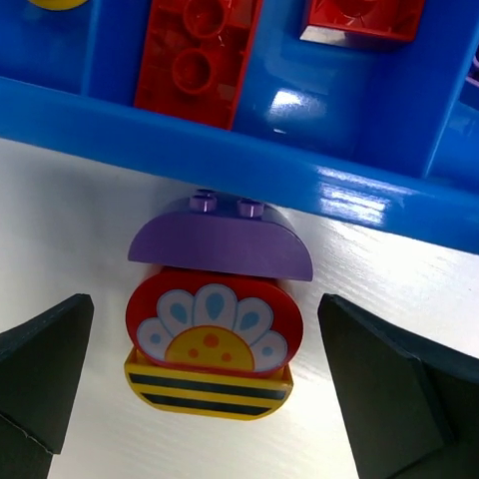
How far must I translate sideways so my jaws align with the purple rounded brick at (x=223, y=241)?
Best guess: 0.7 cm right.
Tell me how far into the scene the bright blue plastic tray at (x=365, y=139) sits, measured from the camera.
Depth: 13.1 cm.
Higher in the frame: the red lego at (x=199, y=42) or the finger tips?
The red lego at (x=199, y=42) is higher in the frame.
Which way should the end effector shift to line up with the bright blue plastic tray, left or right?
The answer is right.
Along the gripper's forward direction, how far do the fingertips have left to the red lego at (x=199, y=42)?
About 4.3 cm along the axis.
